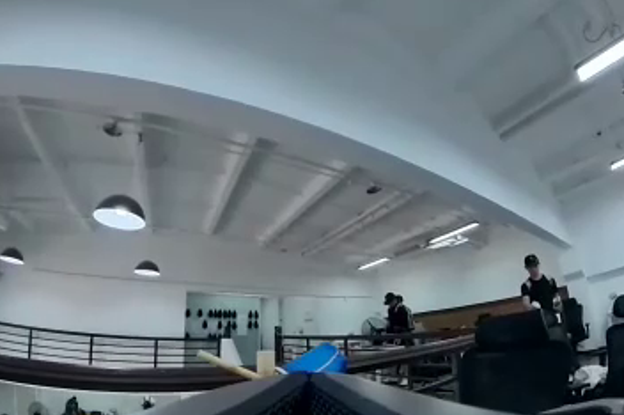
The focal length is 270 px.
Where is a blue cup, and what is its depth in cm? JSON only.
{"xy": [314, 362], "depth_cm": 29.5}
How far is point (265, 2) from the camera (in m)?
1.543
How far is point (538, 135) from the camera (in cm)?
303.1
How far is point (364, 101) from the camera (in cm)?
163.0
